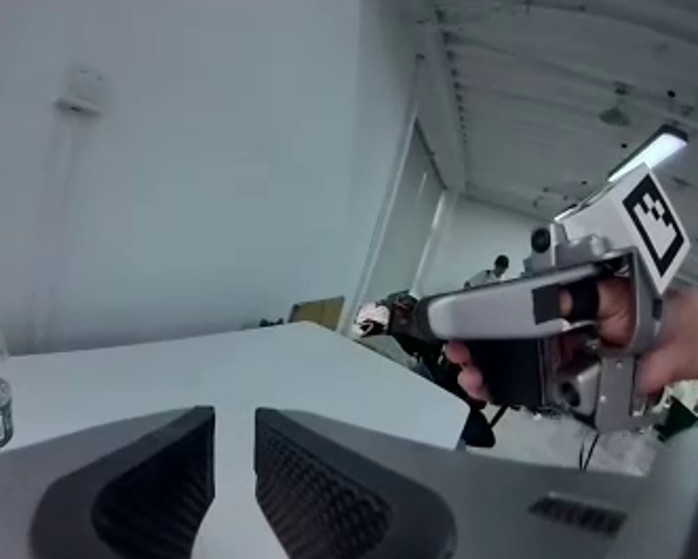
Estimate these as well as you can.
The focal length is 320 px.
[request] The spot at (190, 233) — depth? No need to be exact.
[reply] That's 73 cm.
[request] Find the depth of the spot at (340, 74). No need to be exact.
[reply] 118 cm, roughly.
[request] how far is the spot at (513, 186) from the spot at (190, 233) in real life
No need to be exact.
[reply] Just about 595 cm.
